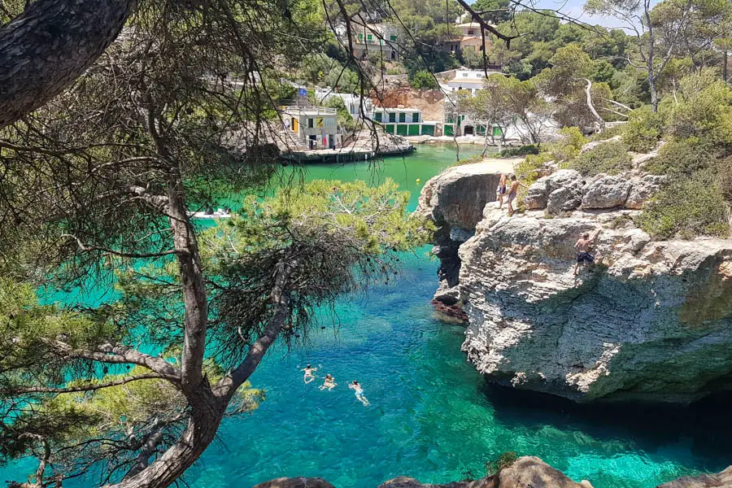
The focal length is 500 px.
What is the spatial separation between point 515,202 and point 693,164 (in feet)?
12.0

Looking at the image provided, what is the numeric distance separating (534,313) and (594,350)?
1460 mm

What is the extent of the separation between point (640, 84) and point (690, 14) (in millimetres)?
13023

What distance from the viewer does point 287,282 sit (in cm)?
560

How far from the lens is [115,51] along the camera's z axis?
399 cm

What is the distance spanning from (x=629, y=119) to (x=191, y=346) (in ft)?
46.3

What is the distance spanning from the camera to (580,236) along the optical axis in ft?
33.4

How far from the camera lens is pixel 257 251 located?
6.71 metres

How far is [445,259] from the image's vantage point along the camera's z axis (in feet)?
59.6

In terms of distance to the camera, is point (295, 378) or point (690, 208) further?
point (295, 378)

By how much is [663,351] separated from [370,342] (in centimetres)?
787

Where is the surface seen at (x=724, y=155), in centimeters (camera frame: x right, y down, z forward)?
(761, -187, 1052)

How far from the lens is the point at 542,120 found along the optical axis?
3027 centimetres

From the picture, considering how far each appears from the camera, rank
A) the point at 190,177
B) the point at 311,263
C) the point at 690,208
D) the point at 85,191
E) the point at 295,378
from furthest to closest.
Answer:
the point at 295,378
the point at 690,208
the point at 311,263
the point at 190,177
the point at 85,191

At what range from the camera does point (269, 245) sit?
692 centimetres

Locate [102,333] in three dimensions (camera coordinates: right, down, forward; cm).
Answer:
(-246, 84, 462)

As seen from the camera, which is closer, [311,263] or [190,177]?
[190,177]

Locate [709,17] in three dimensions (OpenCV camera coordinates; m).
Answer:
(14.06, -9.27, 20.27)

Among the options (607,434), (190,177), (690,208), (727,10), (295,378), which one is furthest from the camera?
(727,10)

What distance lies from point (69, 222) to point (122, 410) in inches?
135

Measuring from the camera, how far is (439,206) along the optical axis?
52.8ft

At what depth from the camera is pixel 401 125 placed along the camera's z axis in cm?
5266

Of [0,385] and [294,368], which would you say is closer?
[0,385]
